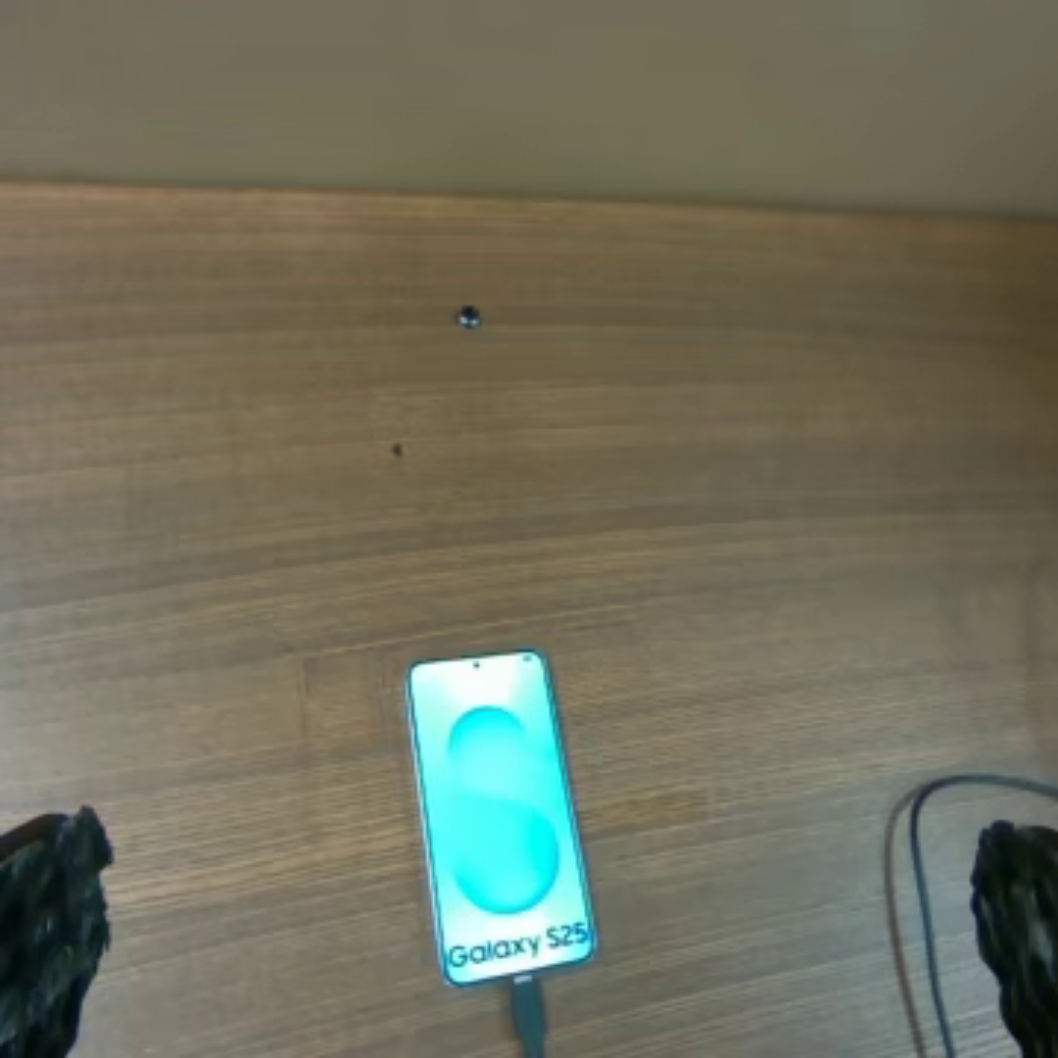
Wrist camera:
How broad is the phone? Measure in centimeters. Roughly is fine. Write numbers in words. seven centimetres
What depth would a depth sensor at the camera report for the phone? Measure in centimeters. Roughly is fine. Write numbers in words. forty-three centimetres
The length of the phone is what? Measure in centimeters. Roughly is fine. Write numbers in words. fourteen centimetres
